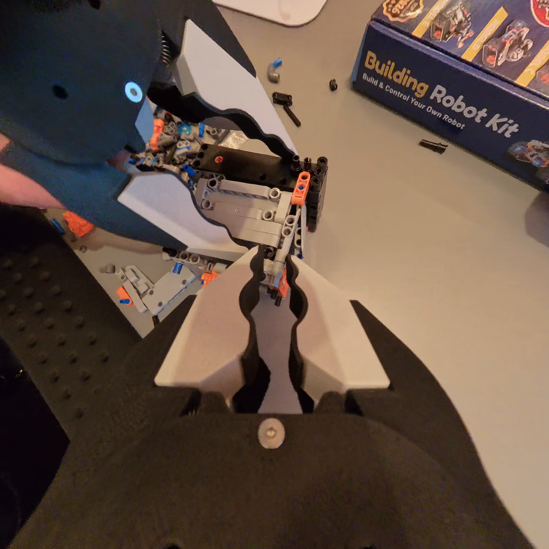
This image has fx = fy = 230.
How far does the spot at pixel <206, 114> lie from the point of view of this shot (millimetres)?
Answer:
121 millimetres
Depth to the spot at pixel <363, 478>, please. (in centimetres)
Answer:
4.3 centimetres
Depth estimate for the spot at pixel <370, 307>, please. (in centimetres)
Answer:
21.1 centimetres
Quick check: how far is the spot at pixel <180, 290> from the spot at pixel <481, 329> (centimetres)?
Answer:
27.4 centimetres
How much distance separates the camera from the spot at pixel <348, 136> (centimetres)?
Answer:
24.1 centimetres
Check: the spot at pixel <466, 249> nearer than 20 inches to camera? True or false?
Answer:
True
